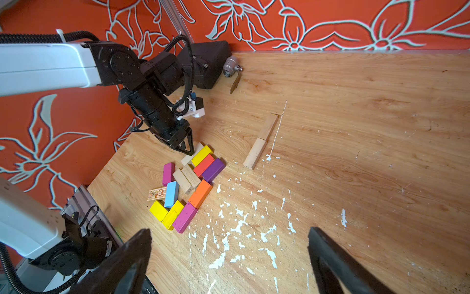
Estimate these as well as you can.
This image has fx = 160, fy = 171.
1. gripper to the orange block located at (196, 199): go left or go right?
left
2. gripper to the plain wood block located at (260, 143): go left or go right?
right
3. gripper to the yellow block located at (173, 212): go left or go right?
left
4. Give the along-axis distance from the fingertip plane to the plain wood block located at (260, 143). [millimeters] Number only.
305
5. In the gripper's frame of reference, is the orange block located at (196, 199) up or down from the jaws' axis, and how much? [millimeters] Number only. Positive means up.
-202
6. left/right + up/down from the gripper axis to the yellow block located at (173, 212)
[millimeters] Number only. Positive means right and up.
[-139, -232]
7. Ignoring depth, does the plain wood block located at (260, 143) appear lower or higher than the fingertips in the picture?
higher
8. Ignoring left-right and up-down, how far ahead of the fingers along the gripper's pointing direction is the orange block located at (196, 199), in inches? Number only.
9.3
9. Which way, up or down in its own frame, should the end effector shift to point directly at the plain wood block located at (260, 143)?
down
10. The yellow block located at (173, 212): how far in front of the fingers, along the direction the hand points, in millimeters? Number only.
225
